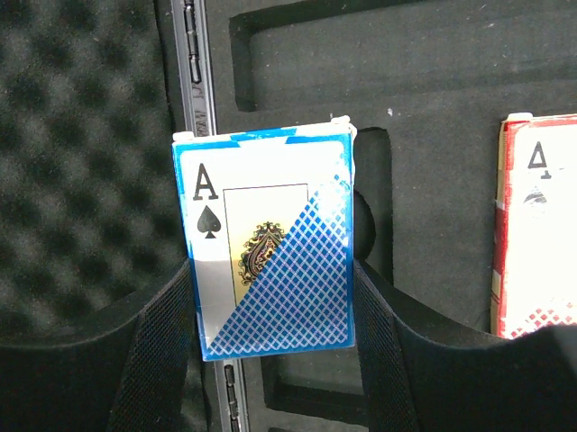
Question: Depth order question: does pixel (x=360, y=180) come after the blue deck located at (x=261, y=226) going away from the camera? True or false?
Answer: true

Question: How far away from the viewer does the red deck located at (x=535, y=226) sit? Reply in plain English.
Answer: I'd say 128 mm.

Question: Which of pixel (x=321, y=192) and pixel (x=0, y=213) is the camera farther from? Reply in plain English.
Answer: pixel (x=0, y=213)

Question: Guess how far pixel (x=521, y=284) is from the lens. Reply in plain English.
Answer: Approximately 134 mm.

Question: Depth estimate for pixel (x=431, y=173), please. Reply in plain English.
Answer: Roughly 141 mm from the viewpoint.

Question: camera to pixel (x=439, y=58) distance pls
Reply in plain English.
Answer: Its depth is about 151 mm.

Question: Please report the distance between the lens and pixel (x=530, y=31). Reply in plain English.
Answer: 141 mm or so.

